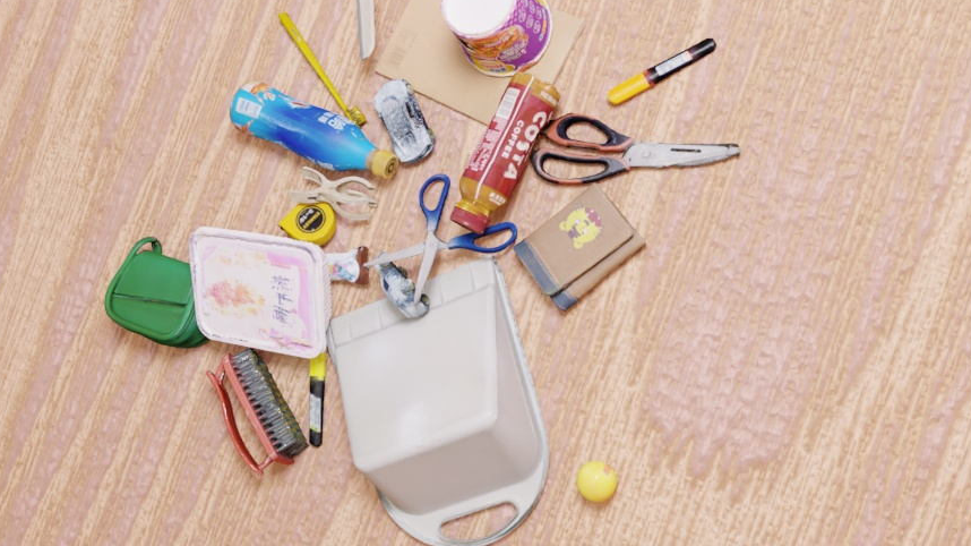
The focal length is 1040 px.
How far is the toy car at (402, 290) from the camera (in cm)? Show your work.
Edge pixels: (380, 263), (421, 317)
Actual span parallel to the image plane: about 7.4 cm
Apparent span = sqrt((421 - 380)^2 + (317 - 263)^2) = 68 px
Depth = focal length * actual span / apparent span = 1040 * 7.4 / 68 = 113.2 cm
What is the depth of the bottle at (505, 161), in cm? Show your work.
Edge pixels: (541, 80), (463, 228)
Actual span parallel to the image plane: about 17.8 cm
Apparent span = sqrt((541 - 463)^2 + (228 - 80)^2) = 167 px
Depth = focal length * actual span / apparent span = 1040 * 17.8 / 167 = 110.9 cm
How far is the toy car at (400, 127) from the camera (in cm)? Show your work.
Edge pixels: (385, 81), (422, 160)
Actual span parallel to the image plane: about 10.0 cm
Apparent span = sqrt((422 - 385)^2 + (160 - 81)^2) = 87 px
Depth = focal length * actual span / apparent span = 1040 * 10.0 / 87 = 119.5 cm
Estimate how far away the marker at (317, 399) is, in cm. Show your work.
Edge pixels: (319, 354), (314, 448)
Actual span parallel to the image plane: about 10.7 cm
Apparent span = sqrt((319 - 314)^2 + (448 - 354)^2) = 94 px
Depth = focal length * actual span / apparent span = 1040 * 10.7 / 94 = 118.4 cm
